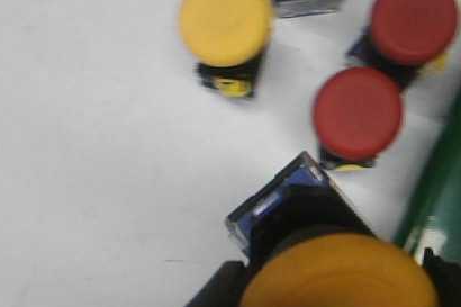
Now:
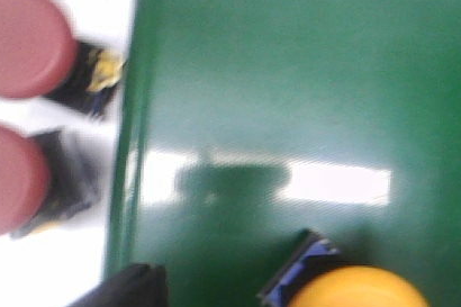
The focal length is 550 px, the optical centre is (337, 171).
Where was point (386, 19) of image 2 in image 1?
out of view
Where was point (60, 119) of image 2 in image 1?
hidden
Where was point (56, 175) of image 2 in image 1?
hidden
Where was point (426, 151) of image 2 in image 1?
out of view
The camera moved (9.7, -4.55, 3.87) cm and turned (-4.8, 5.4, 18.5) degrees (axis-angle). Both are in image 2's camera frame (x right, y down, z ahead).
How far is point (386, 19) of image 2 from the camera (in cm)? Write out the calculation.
Same point in image 1: out of view, so can't triangulate
Depth: about 20.8 cm
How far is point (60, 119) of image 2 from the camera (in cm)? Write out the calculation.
Same point in image 1: hidden, so can't triangulate
Depth: about 25.5 cm
